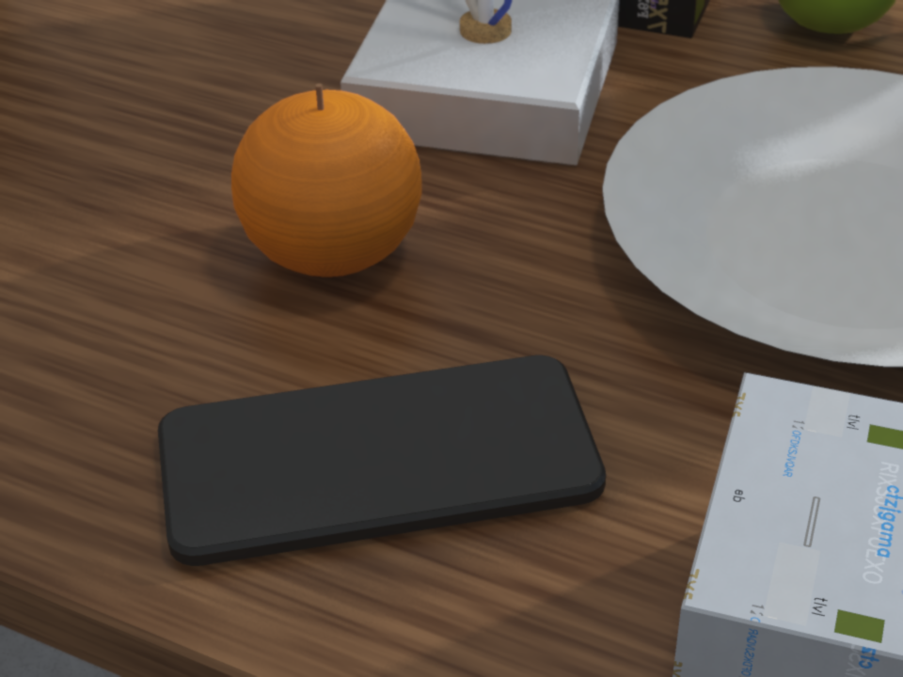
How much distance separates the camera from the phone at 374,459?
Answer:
I'd estimate 52.6cm.
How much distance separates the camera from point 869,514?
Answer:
I'd estimate 42.5cm.
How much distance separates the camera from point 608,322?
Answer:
I'd estimate 59.1cm.
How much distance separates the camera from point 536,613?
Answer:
I'd estimate 48.6cm.
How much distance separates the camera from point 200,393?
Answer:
I'd estimate 56.5cm.
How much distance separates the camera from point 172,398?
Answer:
I'd estimate 56.3cm.
